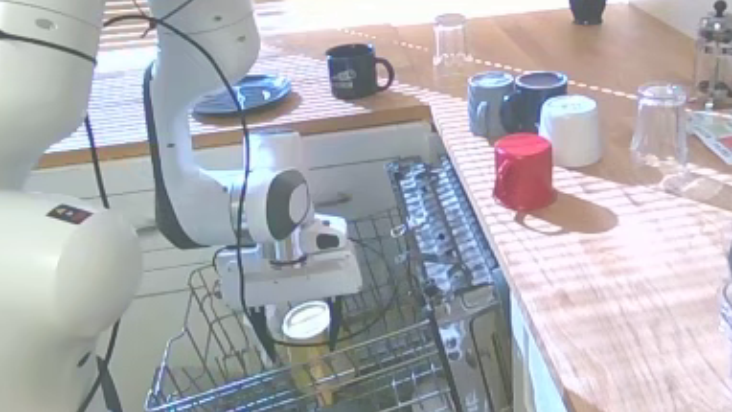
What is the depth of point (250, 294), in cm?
106.7
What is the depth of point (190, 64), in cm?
81.1
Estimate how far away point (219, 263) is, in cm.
106.4
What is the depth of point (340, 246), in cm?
106.1
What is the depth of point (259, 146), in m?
0.978
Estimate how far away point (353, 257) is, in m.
1.070
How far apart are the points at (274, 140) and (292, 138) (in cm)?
2.8
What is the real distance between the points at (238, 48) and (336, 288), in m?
0.421
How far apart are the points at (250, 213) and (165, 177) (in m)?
0.110
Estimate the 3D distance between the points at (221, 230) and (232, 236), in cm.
1.6
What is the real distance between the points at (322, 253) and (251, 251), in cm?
10.1
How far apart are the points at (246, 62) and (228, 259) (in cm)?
34.9
